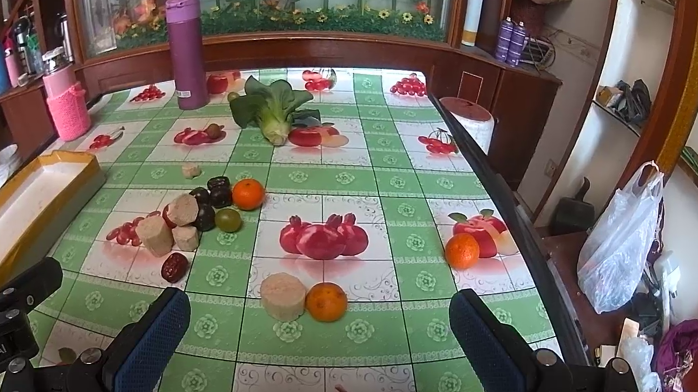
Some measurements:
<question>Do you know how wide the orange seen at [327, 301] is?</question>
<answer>3.2 centimeters.</answer>
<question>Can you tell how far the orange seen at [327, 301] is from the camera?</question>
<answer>22.6 centimeters.</answer>
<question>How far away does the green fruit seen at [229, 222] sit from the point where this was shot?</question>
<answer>29.8 centimeters.</answer>
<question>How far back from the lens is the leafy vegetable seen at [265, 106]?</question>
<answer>43.7 centimeters.</answer>
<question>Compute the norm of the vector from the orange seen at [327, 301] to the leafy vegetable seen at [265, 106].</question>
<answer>31.3 centimeters.</answer>
